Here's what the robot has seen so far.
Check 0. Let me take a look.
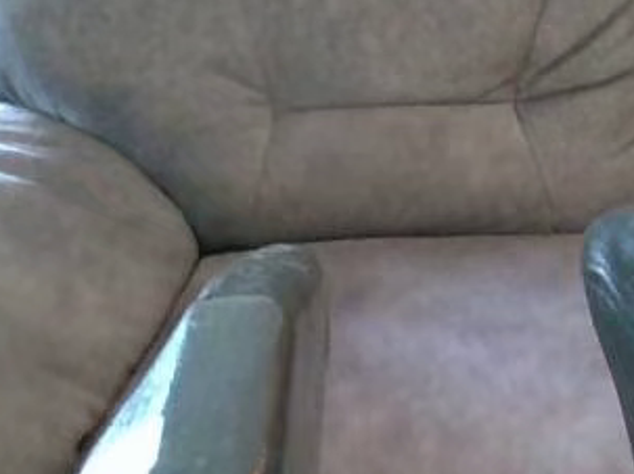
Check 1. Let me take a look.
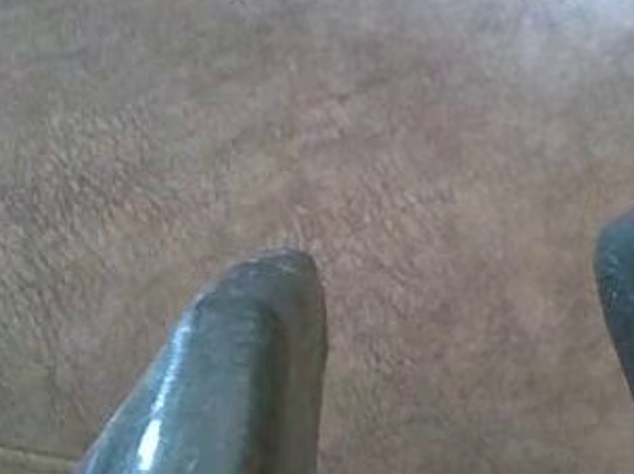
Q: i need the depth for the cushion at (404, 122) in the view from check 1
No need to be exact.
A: Around 284 mm.
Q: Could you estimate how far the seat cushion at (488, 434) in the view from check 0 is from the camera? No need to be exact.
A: Around 496 mm.
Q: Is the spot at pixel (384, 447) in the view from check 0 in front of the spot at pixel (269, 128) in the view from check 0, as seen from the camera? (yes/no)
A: Yes.
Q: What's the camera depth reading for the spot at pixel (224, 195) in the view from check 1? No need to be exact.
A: Around 274 mm.
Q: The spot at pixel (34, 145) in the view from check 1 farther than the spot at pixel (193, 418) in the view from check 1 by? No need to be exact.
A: Around 231 mm.
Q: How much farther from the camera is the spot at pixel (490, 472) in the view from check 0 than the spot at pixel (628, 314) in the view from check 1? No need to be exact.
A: 385 mm.
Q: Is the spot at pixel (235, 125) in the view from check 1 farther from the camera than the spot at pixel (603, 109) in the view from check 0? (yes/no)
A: No.
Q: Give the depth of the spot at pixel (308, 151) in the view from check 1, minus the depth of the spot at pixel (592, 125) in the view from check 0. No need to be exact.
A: -489 mm.
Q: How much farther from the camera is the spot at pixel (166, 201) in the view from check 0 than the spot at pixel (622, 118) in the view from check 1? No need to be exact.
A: 506 mm.
